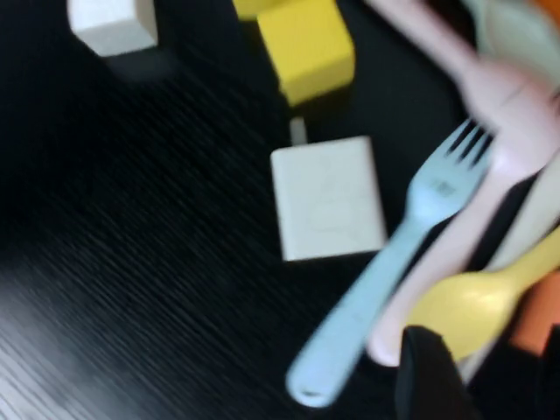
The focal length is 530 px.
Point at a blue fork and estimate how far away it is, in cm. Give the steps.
Pixel: (384, 271)
Edge pixels: (297, 401), (482, 128)
Size in pixels = √((482 − 297)² + (401 − 128)²) = 330 px
Actual size ≈ 15.8 cm
Depth = focal length × actual size ÷ size in pixels = 530 × 15.8 ÷ 330 = 25.4 cm
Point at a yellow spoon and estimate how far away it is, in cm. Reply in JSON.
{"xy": [464, 307], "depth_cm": 23.6}
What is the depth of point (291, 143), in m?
0.27
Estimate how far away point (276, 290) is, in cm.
26.5
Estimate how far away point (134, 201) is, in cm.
27.9
